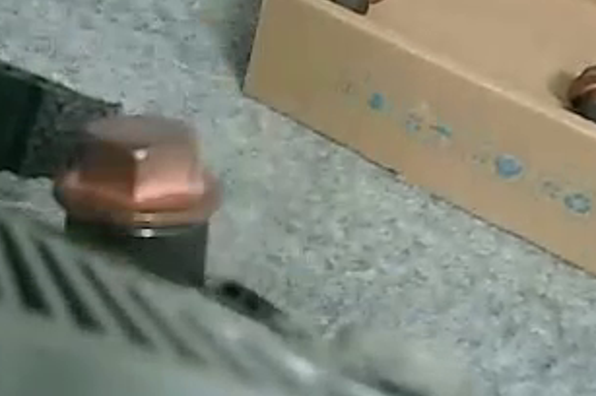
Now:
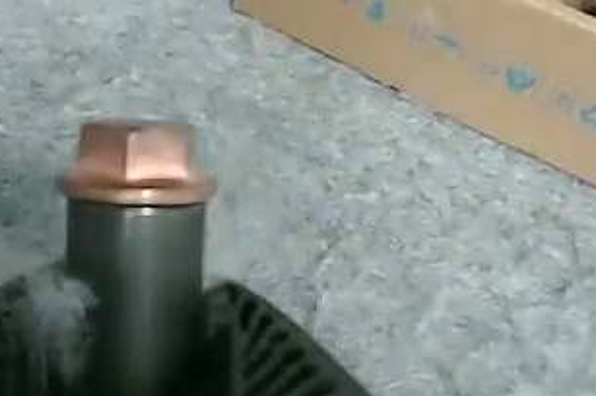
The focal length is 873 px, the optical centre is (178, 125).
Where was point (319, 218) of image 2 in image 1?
[320, 294]
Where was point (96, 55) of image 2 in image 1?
hidden
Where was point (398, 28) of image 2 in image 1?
[395, 117]
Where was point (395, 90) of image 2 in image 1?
[393, 172]
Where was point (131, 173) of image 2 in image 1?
moved
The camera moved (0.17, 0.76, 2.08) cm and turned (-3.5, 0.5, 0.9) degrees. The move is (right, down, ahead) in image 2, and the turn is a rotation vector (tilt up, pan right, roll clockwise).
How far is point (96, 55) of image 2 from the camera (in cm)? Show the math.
Match in image 1: hidden, so can't triangulate
Depth ~ 26.4 cm
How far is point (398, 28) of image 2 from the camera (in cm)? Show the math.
Match in image 1: (395, 117)
Lens distortion: small
Without the rotation = (395, 117) rotated by (3.5, -0.5, -0.9) degrees = (387, 60)
Shift in y = 60 - 28 = 32 px
Pixels from centre = 60 - 125 = -65 px
Depth = (focal length * move down - pixels from centre * move ahead) / shift = (873 * 0.76 - (-65) * 2.08) / 32 = (663.48 - (-135.2)) / 32 = 798.68 / 32 = 25.0 cm
